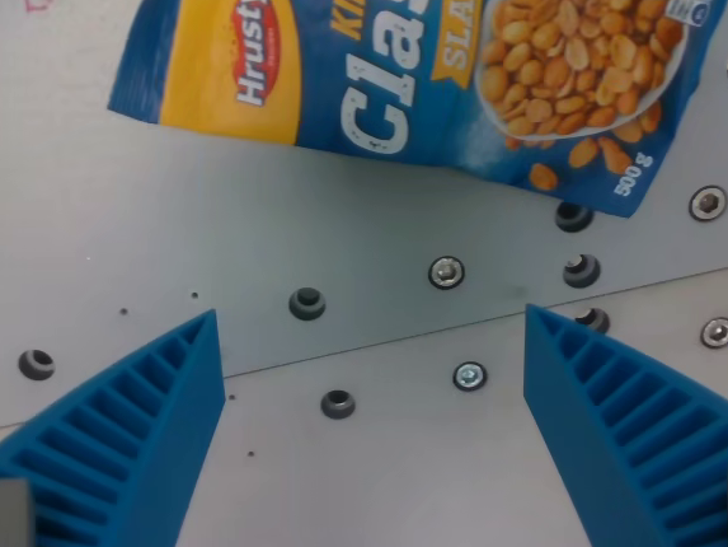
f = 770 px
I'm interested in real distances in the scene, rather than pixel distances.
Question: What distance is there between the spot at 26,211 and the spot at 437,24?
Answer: Approximately 20.1 cm.

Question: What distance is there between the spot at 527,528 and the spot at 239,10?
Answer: Approximately 30.1 cm.

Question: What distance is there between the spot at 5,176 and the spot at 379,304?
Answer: Approximately 17.8 cm.

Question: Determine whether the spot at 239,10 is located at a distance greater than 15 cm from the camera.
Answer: Yes.

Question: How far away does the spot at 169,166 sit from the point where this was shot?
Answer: Approximately 34.2 cm.

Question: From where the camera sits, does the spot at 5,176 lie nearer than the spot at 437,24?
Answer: No.

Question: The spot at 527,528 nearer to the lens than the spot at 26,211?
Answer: No.

